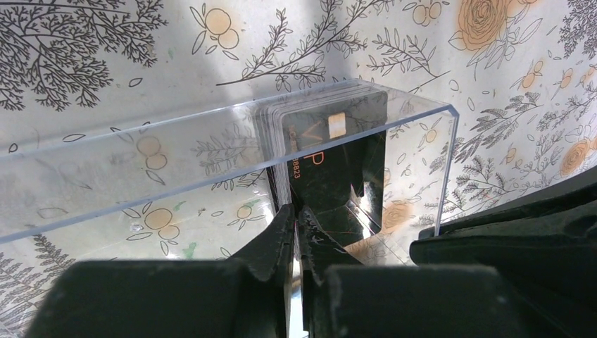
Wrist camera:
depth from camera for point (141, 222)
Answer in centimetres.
14.6
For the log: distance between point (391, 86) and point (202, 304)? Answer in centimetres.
16.5
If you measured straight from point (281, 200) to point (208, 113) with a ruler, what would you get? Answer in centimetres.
5.7
